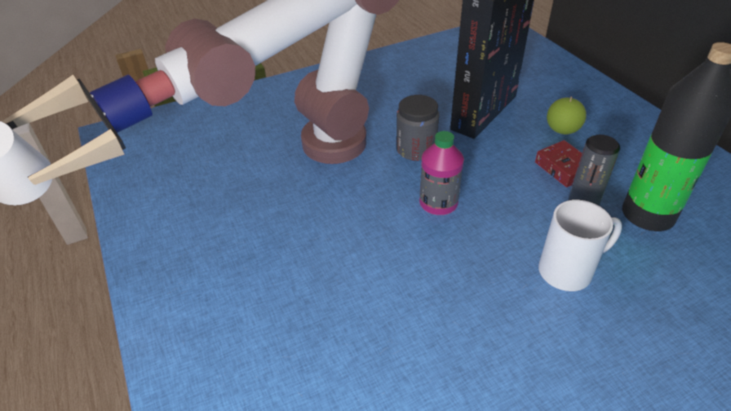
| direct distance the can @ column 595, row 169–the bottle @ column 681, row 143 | 12.9 cm |
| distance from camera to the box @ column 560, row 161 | 101.7 cm |
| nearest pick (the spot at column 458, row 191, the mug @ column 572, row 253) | The mug @ column 572, row 253 |
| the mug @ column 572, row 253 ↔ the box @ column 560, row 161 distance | 28.2 cm |
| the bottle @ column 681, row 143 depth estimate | 80.6 cm |
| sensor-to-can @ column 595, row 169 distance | 89.2 cm |
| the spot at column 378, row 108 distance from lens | 121.0 cm |
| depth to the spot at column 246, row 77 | 84.7 cm |
